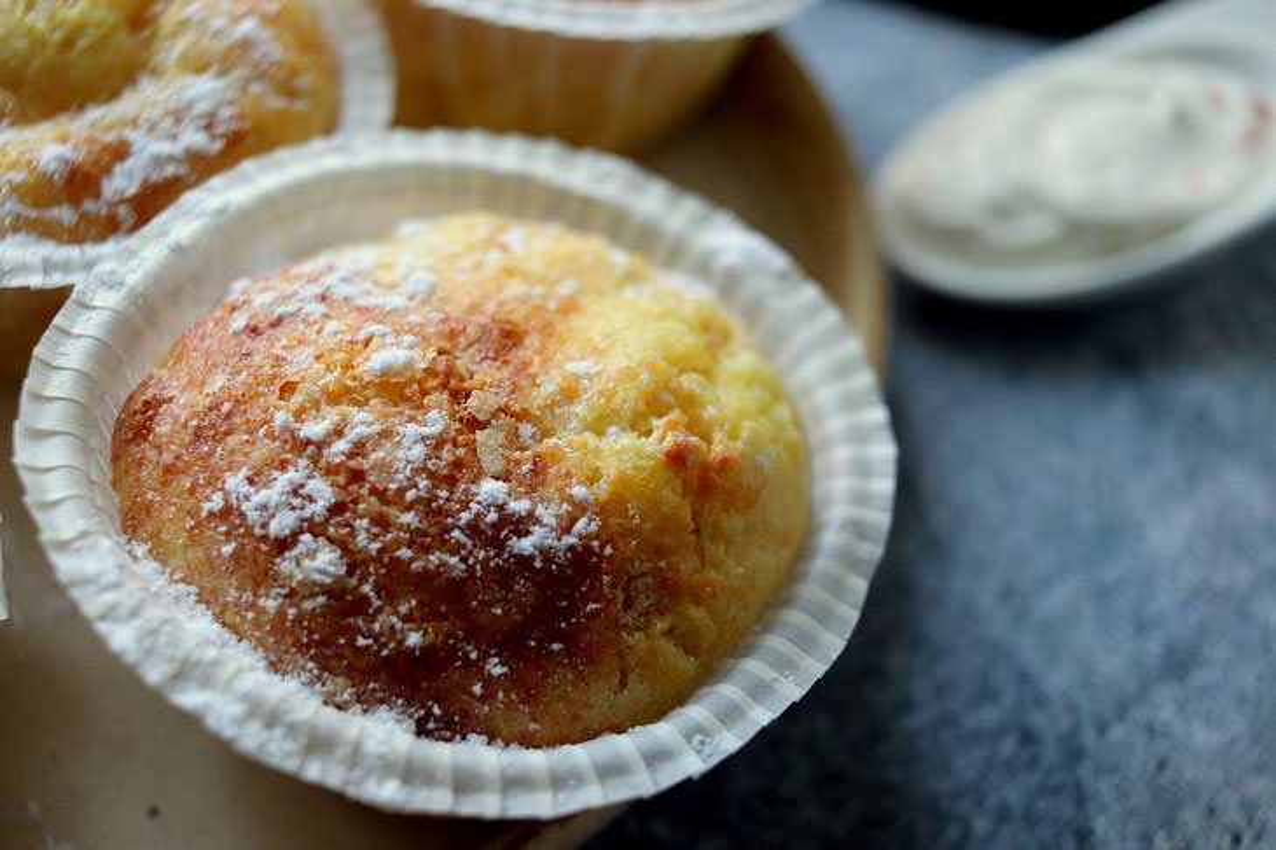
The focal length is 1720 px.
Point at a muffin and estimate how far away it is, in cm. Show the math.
Location: (474, 476)
Edge pixels: (112, 445), (804, 513)
Size in the image = √((804 − 112)² + (513 − 445)²) = 695 px
True size ≈ 5.8 cm
Depth = focal length × true size / size in the image = 1720 × 5.8 / 695 = 14.4 cm
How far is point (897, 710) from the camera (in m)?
0.185
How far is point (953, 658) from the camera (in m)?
0.190
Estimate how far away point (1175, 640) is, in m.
0.190
